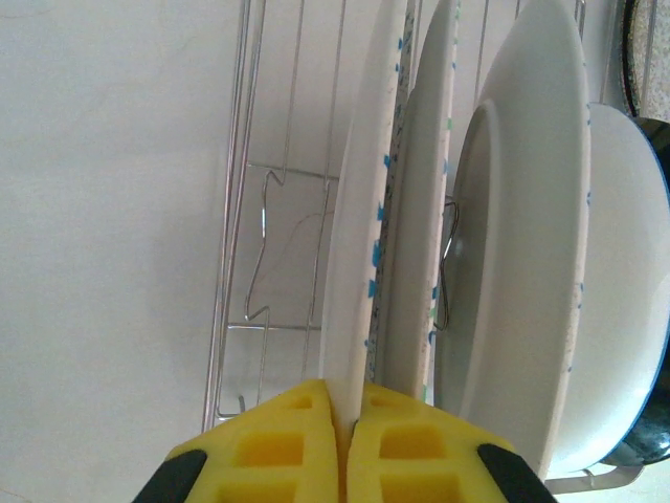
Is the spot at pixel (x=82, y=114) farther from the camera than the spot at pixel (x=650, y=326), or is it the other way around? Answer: spot at pixel (x=82, y=114)
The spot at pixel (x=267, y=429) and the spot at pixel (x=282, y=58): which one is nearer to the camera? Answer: spot at pixel (x=267, y=429)
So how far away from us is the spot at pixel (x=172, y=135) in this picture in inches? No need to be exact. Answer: 11
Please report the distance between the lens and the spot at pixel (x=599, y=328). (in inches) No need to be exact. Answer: 6
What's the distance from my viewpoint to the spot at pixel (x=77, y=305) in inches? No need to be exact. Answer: 10
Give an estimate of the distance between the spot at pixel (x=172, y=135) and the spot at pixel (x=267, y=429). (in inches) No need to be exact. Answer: 10
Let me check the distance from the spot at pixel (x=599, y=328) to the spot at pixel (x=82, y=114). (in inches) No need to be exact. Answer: 12
